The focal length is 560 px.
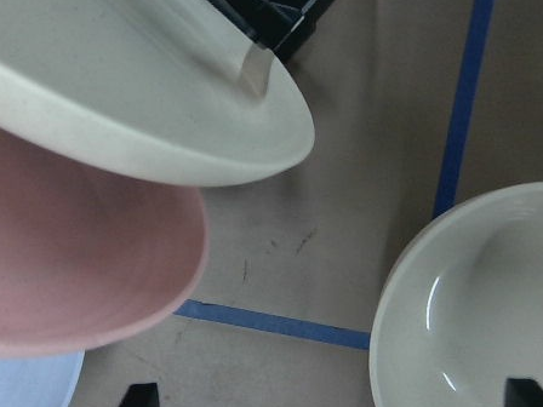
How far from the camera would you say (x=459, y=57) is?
0.286 meters

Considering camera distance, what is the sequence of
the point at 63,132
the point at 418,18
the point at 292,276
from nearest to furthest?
1. the point at 63,132
2. the point at 418,18
3. the point at 292,276

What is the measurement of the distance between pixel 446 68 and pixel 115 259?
0.622ft

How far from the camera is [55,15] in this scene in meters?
0.202

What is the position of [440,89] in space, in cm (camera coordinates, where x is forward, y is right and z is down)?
(28.9, 8.8, -6.0)

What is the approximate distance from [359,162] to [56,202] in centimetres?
15.2

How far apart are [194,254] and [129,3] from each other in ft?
0.400

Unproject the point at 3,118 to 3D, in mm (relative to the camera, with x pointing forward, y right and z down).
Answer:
(121, -57, -18)

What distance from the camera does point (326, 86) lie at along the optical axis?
29.2cm

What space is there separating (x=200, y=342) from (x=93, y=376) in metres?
0.065

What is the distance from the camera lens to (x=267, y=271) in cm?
30.9

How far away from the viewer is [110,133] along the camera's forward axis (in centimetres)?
12.4

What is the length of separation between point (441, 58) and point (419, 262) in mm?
114

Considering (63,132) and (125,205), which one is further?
(125,205)

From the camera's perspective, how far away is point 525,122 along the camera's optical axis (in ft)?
0.947

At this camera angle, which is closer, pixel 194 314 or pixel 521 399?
pixel 521 399

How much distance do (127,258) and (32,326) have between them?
51 millimetres

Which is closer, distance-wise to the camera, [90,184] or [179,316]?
[90,184]

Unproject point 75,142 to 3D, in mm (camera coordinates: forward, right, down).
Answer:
(125, -43, -14)

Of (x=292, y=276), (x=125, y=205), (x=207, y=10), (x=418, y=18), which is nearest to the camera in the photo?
(x=125, y=205)

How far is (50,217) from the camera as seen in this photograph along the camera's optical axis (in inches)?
8.53

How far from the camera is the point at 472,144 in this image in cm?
29.2

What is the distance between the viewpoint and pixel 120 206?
23.8 centimetres
